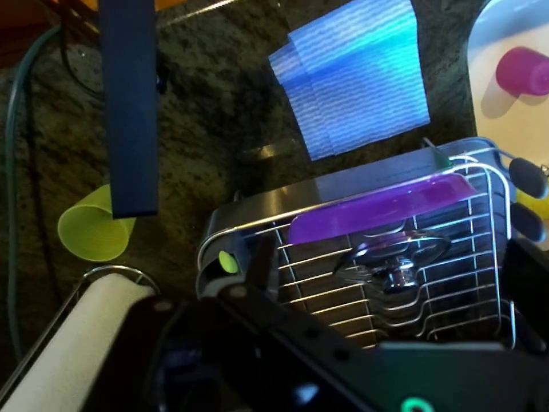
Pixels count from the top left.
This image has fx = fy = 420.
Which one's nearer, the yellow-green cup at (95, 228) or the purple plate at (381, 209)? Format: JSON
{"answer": "purple plate"}
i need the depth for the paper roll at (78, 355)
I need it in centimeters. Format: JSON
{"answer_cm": 46.8}
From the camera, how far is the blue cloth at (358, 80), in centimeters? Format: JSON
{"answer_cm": 49.6}
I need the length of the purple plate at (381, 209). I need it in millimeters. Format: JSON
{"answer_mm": 163}
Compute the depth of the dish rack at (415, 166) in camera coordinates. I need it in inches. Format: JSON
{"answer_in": 18.1}
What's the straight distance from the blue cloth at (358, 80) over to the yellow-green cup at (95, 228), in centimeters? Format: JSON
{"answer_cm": 35.8}
